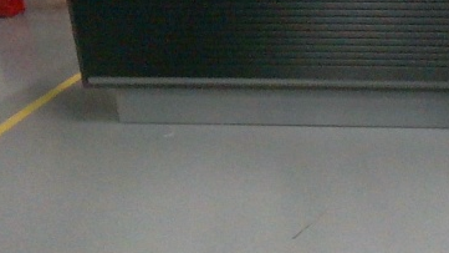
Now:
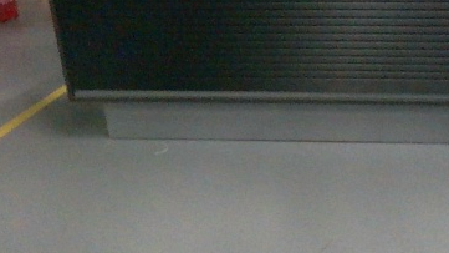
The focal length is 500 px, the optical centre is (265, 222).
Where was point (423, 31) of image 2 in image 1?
[413, 22]
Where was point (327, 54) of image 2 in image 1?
[324, 43]
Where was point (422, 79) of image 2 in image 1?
[412, 66]
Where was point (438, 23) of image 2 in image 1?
[427, 14]
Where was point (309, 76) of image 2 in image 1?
[307, 64]
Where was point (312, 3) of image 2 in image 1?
out of view
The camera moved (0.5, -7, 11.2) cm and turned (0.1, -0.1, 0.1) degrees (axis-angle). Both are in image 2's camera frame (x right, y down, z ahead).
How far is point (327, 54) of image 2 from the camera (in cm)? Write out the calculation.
In image 1: (324, 43)
Lens distortion: small
Corrected for the turn = (324, 43) rotated by (-0.1, 0.1, -0.1) degrees = (325, 44)
Shift in y = 44 - 54 = -10 px
Pixels from centre = 44 - 222 = -178 px
Depth = (focal length * move down - pixels from centre * move ahead) / shift = (500 * (-7) - (-178) * 11.2) / (-10) = (-3500 - (-1993.6)) / (-10) = -1506.4 / (-10) = 150.6 cm
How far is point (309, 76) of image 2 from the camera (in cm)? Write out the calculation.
In image 1: (307, 64)
Lens distortion: small
Corrected for the turn = (307, 64) rotated by (-0.1, 0.1, -0.1) degrees = (308, 65)
Shift in y = 65 - 76 = -11 px
Pixels from centre = 65 - 222 = -157 px
Depth = (focal length * move down - pixels from centre * move ahead) / shift = (500 * (-7) - (-157) * 11.2) / (-11) = (-3500 - (-1758.4)) / (-11) = -1741.6 / (-11) = 158.3 cm
